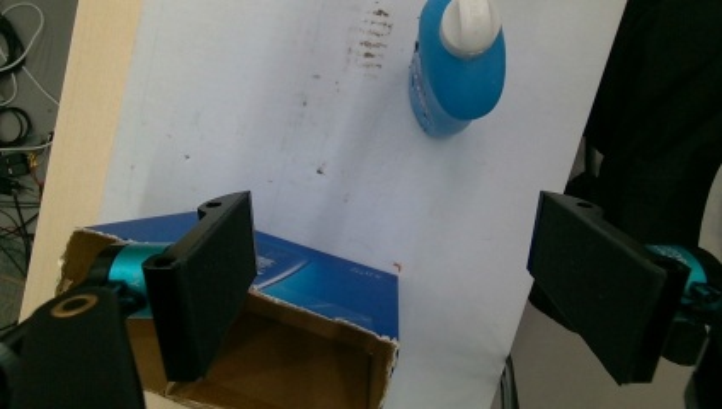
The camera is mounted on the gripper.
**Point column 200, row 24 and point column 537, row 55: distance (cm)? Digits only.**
36.6

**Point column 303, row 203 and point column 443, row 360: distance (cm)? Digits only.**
23.7

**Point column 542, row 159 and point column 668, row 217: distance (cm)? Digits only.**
14.8

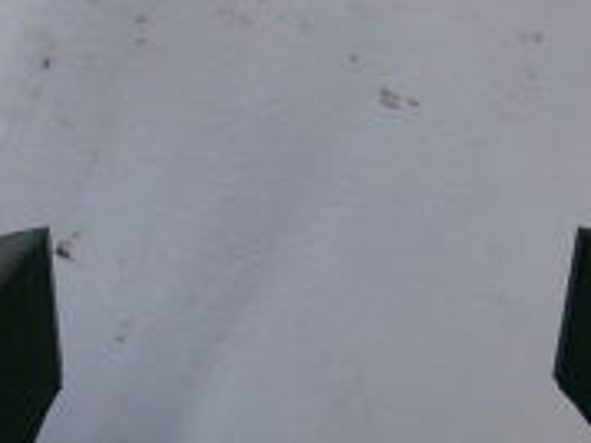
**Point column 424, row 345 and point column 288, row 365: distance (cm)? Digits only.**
5.5

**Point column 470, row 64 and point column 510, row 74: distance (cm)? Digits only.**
1.6

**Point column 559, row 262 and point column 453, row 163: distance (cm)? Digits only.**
5.7

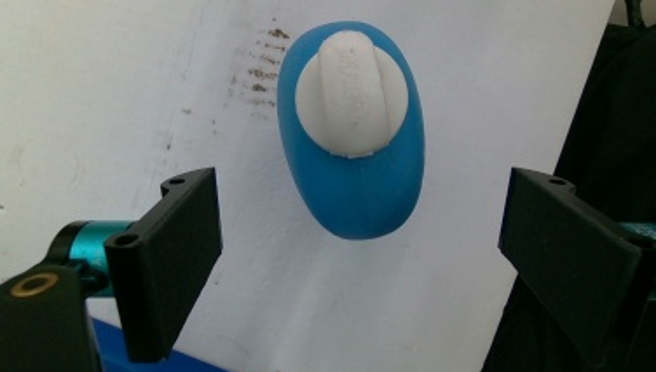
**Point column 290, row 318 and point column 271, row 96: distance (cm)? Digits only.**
17.6

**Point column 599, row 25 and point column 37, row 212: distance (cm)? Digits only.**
47.0

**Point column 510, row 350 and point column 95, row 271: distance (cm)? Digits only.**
35.1

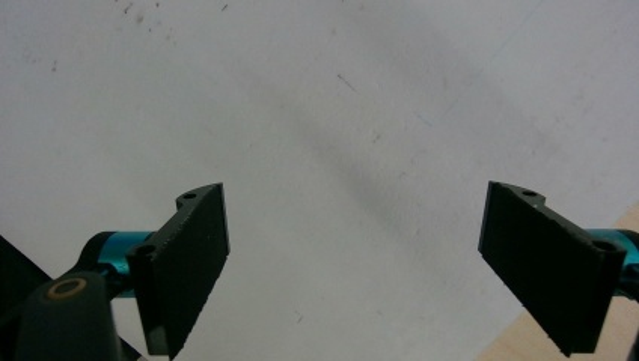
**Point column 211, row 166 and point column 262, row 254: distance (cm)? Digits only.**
6.7

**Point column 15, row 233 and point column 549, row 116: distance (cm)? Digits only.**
36.0

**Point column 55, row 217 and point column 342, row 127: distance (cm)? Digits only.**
20.7

